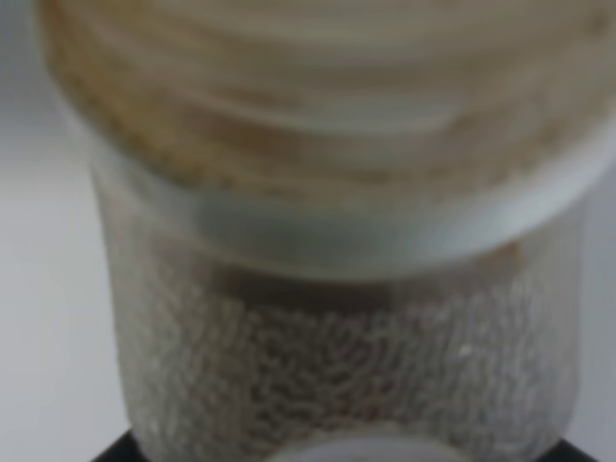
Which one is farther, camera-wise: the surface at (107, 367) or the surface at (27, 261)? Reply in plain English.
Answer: From the camera's viewpoint, the farther of the surface at (107, 367) and the surface at (27, 261) is the surface at (107, 367).
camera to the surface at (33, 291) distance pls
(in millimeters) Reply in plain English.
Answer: From the lens, the surface at (33, 291) is about 159 mm away.
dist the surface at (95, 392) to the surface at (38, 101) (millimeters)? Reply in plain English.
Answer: Going straight from the surface at (95, 392) to the surface at (38, 101) covers 90 mm.
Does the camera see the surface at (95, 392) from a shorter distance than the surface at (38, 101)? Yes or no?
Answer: No
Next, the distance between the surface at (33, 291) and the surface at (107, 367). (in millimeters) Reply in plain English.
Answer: The Euclidean distance from the surface at (33, 291) to the surface at (107, 367) measures 38 mm.
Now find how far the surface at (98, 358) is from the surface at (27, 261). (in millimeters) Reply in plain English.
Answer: Straight-line distance, the surface at (27, 261) to the surface at (98, 358): 42 mm.
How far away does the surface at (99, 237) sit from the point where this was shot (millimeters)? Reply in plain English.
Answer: The range from the camera to the surface at (99, 237) is 171 mm.
